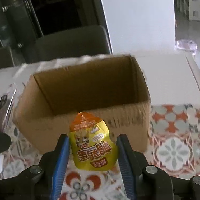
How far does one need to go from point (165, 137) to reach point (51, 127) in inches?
9.50

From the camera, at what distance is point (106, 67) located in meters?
0.342

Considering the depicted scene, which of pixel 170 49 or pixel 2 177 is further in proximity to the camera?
pixel 170 49

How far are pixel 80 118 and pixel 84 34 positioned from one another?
2.089ft

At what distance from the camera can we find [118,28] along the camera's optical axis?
1.296 metres

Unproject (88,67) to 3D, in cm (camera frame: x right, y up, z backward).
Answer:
(-2.4, 7.0, -34.1)

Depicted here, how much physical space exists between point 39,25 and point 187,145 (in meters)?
1.702

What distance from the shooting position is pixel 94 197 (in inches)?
10.69

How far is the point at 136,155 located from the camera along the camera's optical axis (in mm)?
90

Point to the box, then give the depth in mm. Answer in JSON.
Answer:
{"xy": [88, 98], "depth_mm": 400}

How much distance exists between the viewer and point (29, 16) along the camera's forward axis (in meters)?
1.419

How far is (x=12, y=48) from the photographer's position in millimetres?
1756

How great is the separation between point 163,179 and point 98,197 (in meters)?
0.252

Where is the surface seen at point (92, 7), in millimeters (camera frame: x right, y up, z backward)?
(-66, 845, -1330)

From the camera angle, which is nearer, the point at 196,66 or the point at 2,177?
the point at 2,177

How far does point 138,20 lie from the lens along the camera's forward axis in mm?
1214

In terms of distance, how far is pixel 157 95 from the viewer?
17.04 inches

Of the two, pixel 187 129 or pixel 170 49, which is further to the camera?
pixel 170 49
